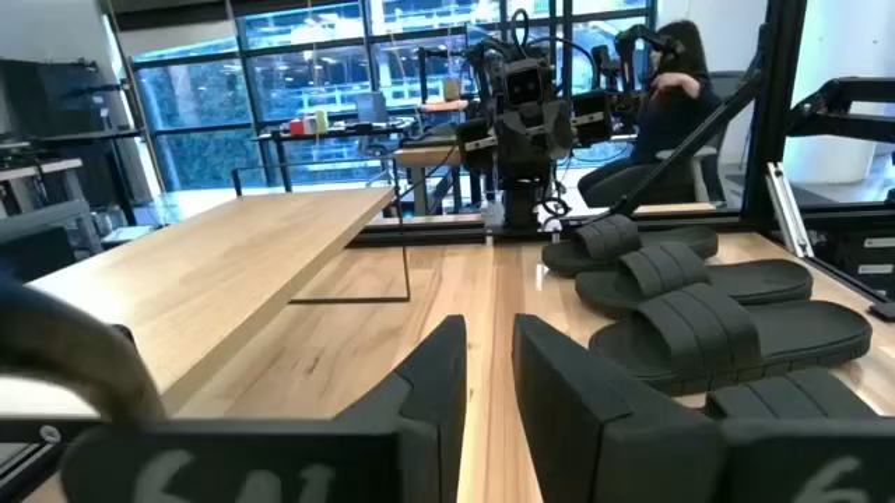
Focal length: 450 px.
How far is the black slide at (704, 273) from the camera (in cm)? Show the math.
Physical size ≈ 24.7 cm
Edge pixels: (576, 285), (800, 265)
Size in pixels = √((800 − 576)² + (285 − 265)²) = 225 px
Distance = focal length × physical size ÷ size in pixels = 450 × 24.7 ÷ 225 = 49.4 cm
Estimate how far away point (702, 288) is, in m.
0.403
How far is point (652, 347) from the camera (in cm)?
39.4
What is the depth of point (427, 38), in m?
3.883
